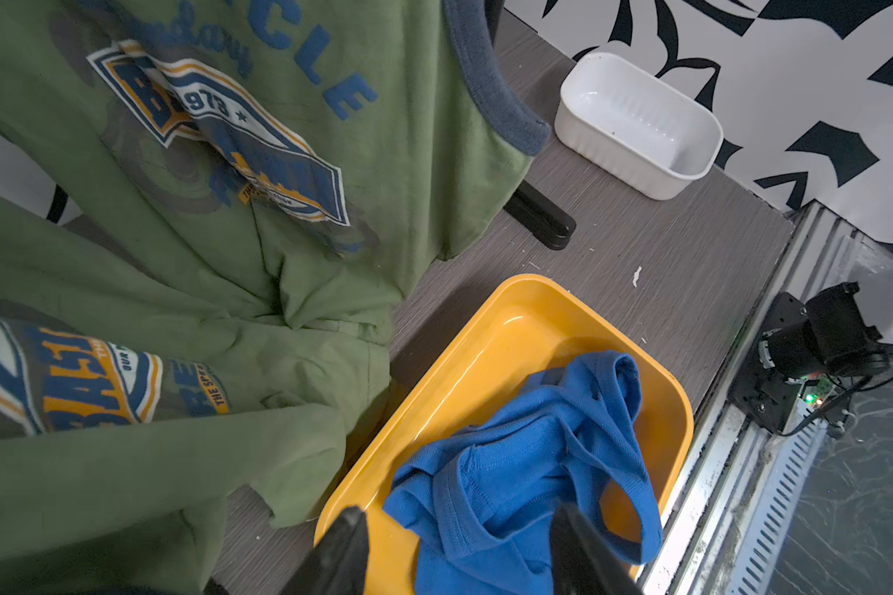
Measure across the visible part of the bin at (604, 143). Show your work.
Real size: about 17.6 cm
Opposite edges: (608, 172), (663, 82)
Apparent size = sqrt((663 - 608)^2 + (172 - 82)^2) = 105 px
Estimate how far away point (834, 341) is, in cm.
42.9
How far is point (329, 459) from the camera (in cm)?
33.0
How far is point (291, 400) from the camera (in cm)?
35.1
